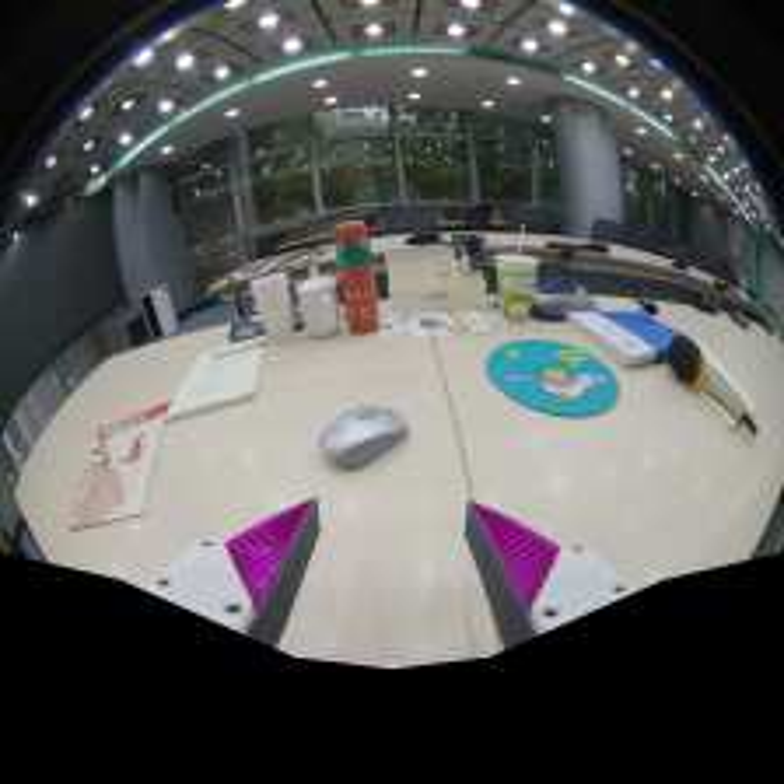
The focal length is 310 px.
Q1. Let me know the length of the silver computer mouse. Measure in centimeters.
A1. Around 9.2 cm

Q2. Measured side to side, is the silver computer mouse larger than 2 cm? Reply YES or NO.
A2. YES

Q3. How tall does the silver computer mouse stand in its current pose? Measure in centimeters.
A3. Around 3.5 cm

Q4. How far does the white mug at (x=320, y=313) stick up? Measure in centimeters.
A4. Around 11.8 cm

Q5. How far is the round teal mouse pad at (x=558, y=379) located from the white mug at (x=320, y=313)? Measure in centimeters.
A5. Around 43.8 cm

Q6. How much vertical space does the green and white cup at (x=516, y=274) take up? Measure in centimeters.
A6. Around 13.5 cm

